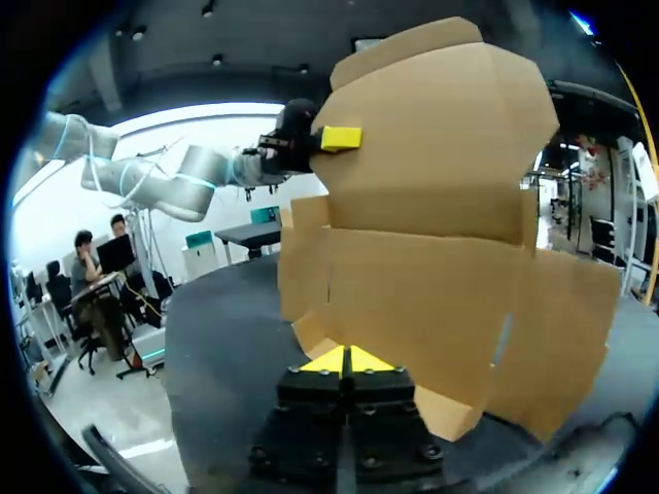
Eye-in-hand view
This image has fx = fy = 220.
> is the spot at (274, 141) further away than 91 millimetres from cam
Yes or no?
yes
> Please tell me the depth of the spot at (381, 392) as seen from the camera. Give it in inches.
about 2.7 inches
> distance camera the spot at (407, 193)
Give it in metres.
about 0.165 metres
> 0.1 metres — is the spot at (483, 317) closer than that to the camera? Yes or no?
no
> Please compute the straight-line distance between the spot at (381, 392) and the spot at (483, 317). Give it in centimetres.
about 10.8 centimetres
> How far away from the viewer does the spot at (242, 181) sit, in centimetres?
about 37.0 centimetres
